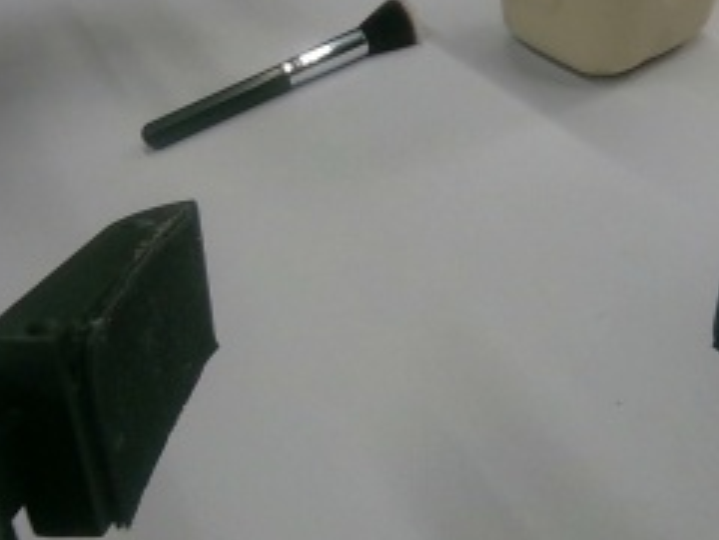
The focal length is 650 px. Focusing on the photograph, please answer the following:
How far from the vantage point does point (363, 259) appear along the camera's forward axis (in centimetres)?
24.0

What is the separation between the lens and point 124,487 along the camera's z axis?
0.255 ft

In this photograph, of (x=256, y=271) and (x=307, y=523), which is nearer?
(x=307, y=523)

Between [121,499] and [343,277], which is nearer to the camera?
[121,499]

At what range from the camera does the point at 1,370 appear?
0.071 metres

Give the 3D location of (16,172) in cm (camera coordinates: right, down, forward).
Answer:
(-16.1, -4.6, 32.1)

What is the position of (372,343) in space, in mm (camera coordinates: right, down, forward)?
(5, 24, 214)

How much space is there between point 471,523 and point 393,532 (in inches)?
0.81

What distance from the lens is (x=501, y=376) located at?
196 mm

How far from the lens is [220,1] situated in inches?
16.39

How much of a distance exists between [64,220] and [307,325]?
0.430 feet

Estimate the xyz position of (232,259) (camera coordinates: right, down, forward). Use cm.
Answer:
(-4.8, -0.4, 25.3)

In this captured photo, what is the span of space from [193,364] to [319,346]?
12.1cm

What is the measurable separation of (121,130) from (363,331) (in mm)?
185

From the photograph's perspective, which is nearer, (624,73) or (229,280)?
(229,280)

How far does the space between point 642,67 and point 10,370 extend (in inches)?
11.73

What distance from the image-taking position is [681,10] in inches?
10.69

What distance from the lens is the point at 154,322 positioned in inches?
3.33

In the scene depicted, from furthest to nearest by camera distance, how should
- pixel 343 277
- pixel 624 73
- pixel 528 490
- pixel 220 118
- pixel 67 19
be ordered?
pixel 67 19
pixel 220 118
pixel 624 73
pixel 343 277
pixel 528 490

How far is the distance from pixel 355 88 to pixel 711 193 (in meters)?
0.171

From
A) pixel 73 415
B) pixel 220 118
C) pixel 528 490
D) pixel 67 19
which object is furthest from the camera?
pixel 67 19

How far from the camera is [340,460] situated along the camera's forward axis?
0.618 feet

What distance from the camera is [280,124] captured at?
30.9cm
